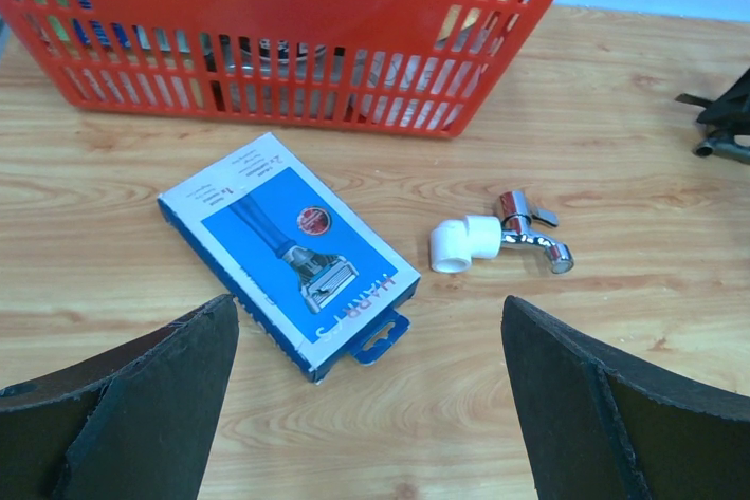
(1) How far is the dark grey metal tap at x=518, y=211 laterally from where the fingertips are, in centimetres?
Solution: 13.3 centimetres right.
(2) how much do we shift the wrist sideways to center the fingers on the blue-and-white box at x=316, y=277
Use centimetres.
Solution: 4.2 centimetres left.
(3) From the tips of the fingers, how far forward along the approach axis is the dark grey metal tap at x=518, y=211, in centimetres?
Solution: 20.8 centimetres.
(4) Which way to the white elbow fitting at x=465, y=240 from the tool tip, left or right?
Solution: Right.
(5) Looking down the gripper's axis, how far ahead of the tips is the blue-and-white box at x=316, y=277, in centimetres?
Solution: 12.3 centimetres.
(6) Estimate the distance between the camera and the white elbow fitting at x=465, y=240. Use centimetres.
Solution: 38.5 centimetres.
